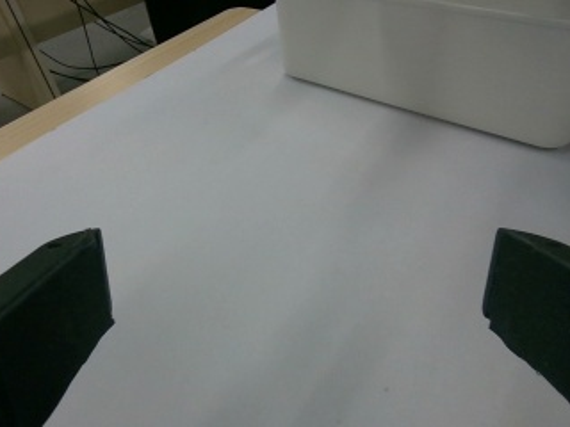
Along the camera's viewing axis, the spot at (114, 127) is 36 cm out.
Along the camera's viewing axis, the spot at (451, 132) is 34 cm out.
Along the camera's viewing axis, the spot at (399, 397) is 19 cm out.
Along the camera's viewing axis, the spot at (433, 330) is 21 cm out.
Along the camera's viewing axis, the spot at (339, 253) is 25 cm out.
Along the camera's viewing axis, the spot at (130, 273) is 24 cm out.
